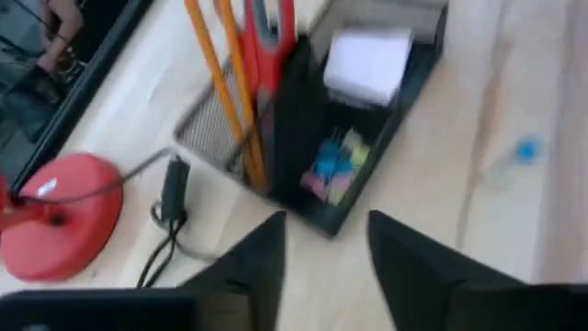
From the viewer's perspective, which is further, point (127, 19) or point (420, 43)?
point (127, 19)

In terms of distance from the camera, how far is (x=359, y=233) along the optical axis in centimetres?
23.9

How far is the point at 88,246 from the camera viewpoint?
31.4 cm

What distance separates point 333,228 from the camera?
0.783 feet

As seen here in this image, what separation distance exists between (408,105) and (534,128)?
0.309 feet

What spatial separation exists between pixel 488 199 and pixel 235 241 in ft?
0.686

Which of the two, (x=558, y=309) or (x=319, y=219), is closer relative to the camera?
(x=558, y=309)

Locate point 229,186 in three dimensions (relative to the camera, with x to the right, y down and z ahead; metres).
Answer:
(-0.067, 0.017, 0.298)

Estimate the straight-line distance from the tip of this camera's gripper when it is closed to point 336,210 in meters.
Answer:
0.142

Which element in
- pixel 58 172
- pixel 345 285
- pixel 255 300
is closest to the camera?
pixel 255 300

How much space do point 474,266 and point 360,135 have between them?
20.9 cm

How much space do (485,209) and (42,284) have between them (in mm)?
453

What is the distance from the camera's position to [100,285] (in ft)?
1.003

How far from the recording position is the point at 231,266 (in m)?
0.066

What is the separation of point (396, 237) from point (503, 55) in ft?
0.849

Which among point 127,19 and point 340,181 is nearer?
point 340,181

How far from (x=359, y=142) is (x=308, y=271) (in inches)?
4.68

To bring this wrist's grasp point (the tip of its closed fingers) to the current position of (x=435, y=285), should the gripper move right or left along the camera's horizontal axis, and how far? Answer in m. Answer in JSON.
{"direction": "right", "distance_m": 0.019}

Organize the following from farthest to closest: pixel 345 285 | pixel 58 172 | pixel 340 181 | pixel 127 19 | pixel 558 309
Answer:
pixel 127 19
pixel 58 172
pixel 340 181
pixel 345 285
pixel 558 309

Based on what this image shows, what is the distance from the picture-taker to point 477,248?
0.208 m

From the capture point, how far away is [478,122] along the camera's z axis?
0.240 meters

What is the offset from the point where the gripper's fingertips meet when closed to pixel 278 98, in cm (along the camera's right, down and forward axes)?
(-2.2, -6.8, 9.8)

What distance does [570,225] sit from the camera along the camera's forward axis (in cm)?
19.5

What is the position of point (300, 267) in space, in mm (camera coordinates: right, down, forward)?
(4, 80, 245)

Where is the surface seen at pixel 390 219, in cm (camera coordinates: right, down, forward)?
(3.0, 1.6, 9.6)

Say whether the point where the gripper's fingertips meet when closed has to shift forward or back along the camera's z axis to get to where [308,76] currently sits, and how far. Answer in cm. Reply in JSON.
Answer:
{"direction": "forward", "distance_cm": 11.0}

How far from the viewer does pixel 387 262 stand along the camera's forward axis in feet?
0.281
